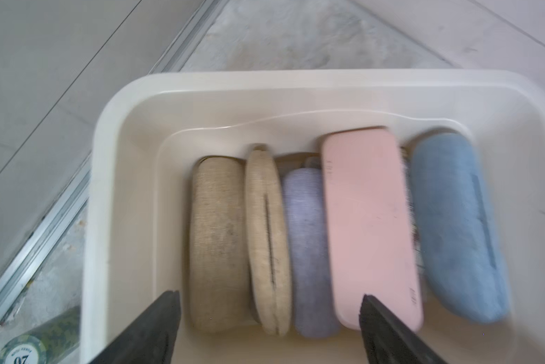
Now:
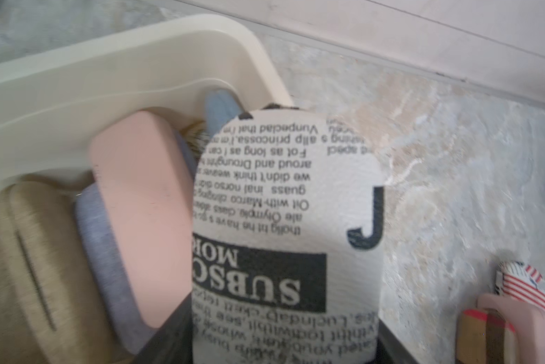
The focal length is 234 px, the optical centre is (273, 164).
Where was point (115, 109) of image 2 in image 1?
[366, 121]
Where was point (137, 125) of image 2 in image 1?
[378, 142]
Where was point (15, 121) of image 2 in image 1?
[313, 110]
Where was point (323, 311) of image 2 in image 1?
out of view
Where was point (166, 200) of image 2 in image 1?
[391, 220]
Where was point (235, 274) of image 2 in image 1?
out of view
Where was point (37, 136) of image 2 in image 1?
[306, 123]
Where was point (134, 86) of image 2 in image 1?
[399, 109]
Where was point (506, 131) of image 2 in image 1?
out of view
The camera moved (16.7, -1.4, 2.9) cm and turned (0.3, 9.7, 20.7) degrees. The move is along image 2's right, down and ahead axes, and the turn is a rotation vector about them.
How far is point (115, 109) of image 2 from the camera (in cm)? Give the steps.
Same point in image 1: (366, 121)
Lens distortion: small
Without the rotation = (366, 121) rotated by (-0.3, -9.7, -20.7) degrees = (304, 102)
Disparity in x = 304 - 115 = 189 px
Pixels from centre = 304 - 273 = 31 px
Depth = (focal length · move right - pixels from centre · move ahead) / disparity = (234 · 16.7 - 31 · 2.9) / 189 = (3907.8 - 89.9) / 189 = 3817.9 / 189 = 20.2 cm
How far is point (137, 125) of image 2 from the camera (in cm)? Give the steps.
Same point in image 1: (378, 142)
Lens distortion: small
Without the rotation = (378, 142) rotated by (-0.3, -9.7, -20.7) degrees = (321, 117)
Disparity in x = 321 - 137 = 184 px
Pixels from centre = 321 - 273 = 48 px
Depth = (focal length · move right - pixels from centre · move ahead) / disparity = (234 · 16.7 - 48 · 2.9) / 184 = (3907.8 - 139.2) / 184 = 3768.6 / 184 = 20.5 cm
